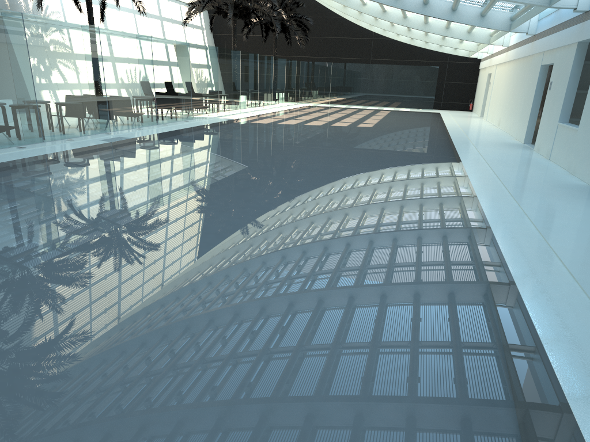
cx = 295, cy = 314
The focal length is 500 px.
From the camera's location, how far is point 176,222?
6170 millimetres

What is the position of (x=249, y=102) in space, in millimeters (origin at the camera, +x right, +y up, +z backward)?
(-2314, 10705, -25379)

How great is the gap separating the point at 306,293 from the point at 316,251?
46.6 inches

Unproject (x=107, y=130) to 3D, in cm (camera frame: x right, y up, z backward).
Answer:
(-530, 521, -1420)

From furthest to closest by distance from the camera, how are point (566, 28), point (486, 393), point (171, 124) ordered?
1. point (171, 124)
2. point (566, 28)
3. point (486, 393)

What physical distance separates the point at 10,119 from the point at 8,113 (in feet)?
0.38

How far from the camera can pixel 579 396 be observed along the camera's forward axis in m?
3.01

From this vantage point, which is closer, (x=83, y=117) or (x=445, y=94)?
(x=83, y=117)

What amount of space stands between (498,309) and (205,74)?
19165 mm

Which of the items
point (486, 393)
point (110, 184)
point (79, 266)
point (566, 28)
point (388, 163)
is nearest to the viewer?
point (486, 393)

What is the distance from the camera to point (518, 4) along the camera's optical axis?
13821 millimetres

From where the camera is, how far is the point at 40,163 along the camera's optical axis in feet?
31.2

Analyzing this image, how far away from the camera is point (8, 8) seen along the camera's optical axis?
18.5 metres

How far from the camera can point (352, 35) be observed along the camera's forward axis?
112ft

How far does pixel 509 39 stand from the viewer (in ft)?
70.9

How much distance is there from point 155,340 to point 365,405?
1.51m

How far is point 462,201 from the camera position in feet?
26.2

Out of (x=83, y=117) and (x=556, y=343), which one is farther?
(x=83, y=117)

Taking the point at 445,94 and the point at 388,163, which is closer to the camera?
the point at 388,163

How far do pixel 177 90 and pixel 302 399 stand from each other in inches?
699

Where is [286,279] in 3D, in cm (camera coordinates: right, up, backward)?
(-8, 31, -457)

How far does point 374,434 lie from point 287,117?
22851mm

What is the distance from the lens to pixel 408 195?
8.21m
